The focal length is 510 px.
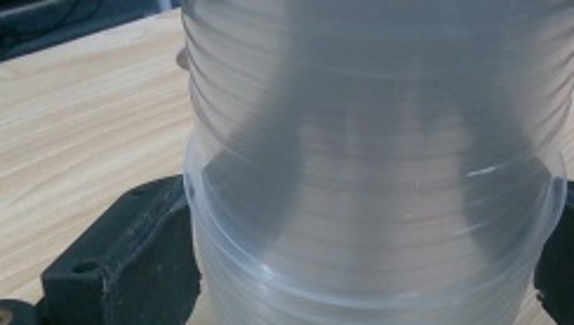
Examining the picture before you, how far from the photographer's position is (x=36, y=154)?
0.879ft

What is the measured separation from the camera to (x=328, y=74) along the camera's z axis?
5.7 cm

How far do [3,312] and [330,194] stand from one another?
44 millimetres

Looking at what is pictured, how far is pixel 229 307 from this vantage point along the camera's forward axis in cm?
8.6

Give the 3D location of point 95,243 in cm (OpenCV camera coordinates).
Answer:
(-2.8, 1.2, 7.5)

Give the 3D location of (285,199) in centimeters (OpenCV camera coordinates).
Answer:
(0.0, 0.5, 6.8)

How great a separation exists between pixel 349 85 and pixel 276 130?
0.037 feet

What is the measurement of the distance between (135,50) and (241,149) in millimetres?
311

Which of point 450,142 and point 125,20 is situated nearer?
point 450,142

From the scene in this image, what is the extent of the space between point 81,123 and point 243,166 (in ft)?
0.800

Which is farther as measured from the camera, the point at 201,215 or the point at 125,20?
the point at 125,20

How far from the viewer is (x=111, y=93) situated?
313mm

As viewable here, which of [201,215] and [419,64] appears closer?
[419,64]

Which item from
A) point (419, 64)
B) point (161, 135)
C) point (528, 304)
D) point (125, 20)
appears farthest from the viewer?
point (125, 20)

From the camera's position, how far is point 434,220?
6.6 cm

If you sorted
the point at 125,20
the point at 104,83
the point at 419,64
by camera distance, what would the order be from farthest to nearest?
1. the point at 125,20
2. the point at 104,83
3. the point at 419,64

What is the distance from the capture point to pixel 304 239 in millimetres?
70

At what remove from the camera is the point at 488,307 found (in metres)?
0.077

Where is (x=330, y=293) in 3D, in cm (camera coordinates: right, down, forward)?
(0.6, 1.9, 7.3)

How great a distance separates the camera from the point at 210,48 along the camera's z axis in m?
0.065

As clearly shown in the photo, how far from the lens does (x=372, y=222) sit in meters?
0.066

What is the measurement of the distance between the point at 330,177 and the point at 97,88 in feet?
0.934
